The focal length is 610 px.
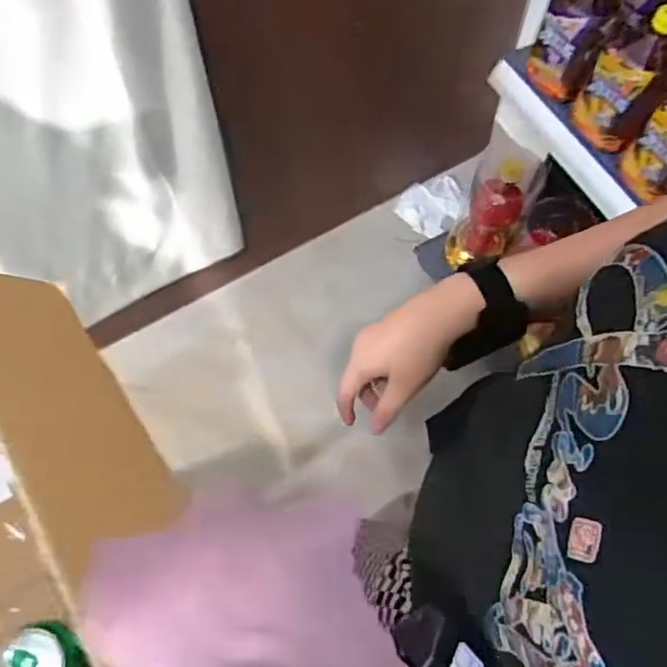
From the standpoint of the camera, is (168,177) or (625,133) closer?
(625,133)

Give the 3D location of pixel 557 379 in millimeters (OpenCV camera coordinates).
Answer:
(114, 23, 321)

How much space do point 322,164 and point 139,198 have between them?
565mm

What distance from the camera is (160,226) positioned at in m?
1.237

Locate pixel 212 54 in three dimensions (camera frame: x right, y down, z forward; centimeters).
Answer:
(-26.6, -60.8, 133.3)

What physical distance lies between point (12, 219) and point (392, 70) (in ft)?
3.385

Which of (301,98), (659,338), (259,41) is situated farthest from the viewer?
(301,98)

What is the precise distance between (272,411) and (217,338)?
0.727ft

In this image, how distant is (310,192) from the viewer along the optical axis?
5.208 ft

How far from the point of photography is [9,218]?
1.023m

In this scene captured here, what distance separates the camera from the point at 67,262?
1160 mm

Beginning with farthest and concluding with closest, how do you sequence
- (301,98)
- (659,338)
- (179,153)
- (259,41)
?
(301,98) → (259,41) → (179,153) → (659,338)

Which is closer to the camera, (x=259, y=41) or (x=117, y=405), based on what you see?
(x=117, y=405)

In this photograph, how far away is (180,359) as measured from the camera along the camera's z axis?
4.636ft

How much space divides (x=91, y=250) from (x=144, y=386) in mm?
337

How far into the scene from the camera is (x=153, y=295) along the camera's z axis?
1.390 meters

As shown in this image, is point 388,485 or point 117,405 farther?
point 388,485

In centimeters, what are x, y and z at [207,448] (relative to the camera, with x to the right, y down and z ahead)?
(-28.5, 25.9, 137.5)

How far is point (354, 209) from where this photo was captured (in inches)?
64.07

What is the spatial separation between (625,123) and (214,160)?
2.384 ft

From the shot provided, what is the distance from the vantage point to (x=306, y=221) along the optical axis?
5.242 ft

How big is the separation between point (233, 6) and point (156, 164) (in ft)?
1.250

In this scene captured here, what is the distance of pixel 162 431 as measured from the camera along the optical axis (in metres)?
1.342
